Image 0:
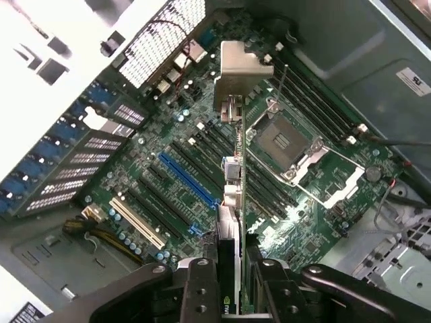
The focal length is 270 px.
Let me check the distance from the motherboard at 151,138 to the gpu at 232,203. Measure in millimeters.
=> 209 mm
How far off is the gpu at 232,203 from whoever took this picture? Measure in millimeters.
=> 156 mm
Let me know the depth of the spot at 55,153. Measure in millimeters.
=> 221 mm
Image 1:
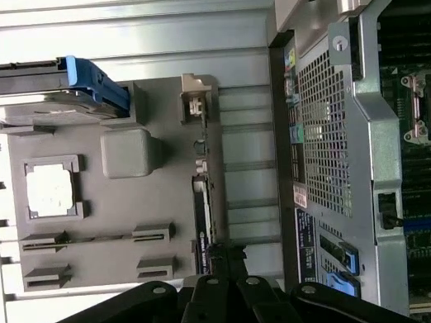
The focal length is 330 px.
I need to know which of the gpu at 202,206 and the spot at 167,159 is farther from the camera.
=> the spot at 167,159
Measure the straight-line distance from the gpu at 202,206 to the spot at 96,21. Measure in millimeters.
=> 227 mm
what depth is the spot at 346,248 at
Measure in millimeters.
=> 211 mm
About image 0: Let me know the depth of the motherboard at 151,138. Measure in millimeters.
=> 336 mm
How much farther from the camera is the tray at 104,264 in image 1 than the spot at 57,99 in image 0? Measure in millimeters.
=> 150 mm
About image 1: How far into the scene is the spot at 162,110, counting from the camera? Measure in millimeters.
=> 333 mm
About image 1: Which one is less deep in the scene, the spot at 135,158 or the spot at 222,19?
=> the spot at 135,158
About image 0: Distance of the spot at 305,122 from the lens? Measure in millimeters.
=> 337 mm
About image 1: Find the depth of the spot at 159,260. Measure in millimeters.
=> 330 mm
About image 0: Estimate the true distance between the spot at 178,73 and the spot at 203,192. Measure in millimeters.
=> 148 mm
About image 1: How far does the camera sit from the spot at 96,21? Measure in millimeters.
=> 333 mm
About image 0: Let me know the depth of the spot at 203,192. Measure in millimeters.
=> 328 mm
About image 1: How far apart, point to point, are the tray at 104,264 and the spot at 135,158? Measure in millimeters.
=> 190 mm
